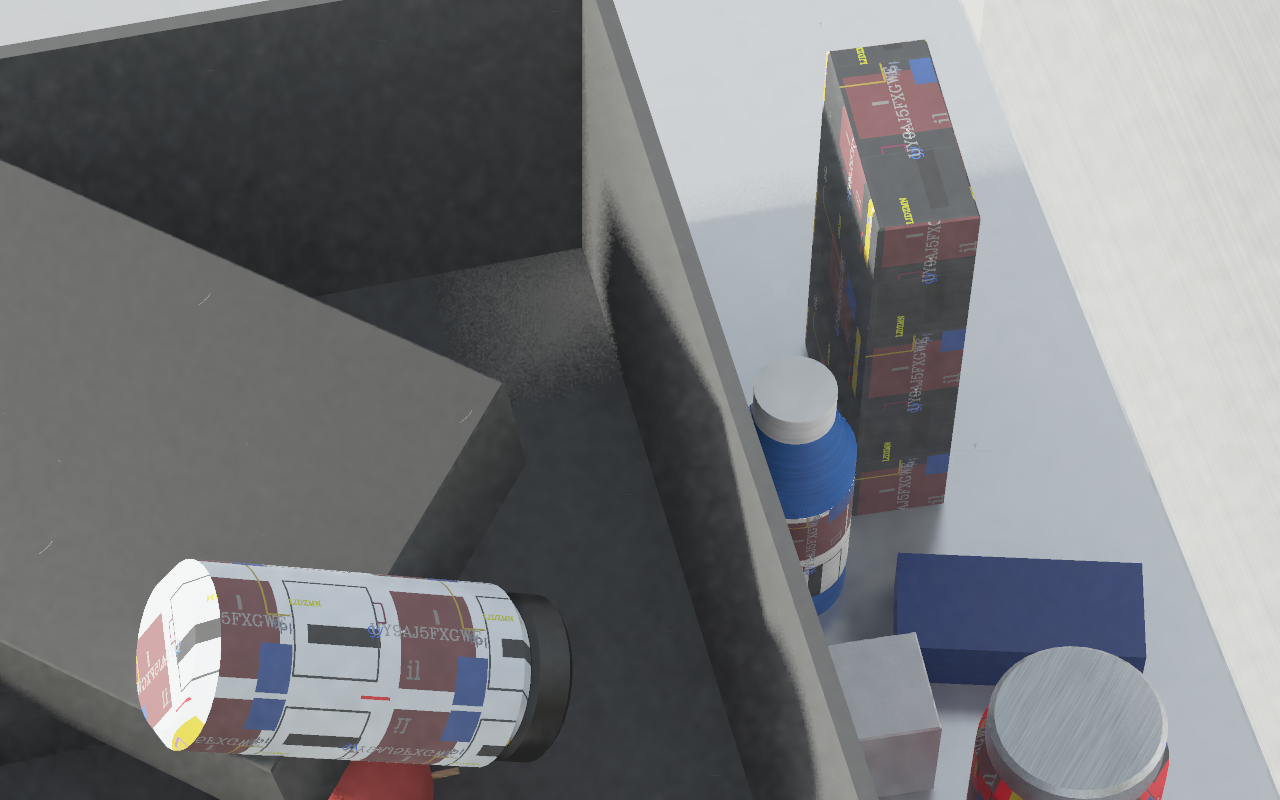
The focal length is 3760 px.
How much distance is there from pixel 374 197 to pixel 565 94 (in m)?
0.087

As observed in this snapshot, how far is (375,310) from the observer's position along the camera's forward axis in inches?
59.13

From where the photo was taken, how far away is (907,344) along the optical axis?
1.365 meters

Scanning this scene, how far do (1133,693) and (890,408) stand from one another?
7.56 inches

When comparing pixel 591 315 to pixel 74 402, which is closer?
pixel 74 402

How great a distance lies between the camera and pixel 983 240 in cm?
153.2

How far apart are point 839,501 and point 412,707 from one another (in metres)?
0.232

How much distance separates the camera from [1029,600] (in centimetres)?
139.6

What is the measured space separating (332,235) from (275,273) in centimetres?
2.9

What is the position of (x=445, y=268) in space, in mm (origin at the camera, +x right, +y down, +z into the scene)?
(-78, -53, 1512)

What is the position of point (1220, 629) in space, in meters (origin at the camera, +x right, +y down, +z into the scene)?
(0.322, 0.127, 2.089)

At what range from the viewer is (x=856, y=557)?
4.710ft

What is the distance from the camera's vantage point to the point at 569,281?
1512mm

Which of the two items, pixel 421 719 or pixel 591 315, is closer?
pixel 421 719

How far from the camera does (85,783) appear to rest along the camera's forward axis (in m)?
1.367

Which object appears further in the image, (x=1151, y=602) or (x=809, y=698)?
(x=1151, y=602)

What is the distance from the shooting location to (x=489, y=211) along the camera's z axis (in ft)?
4.891
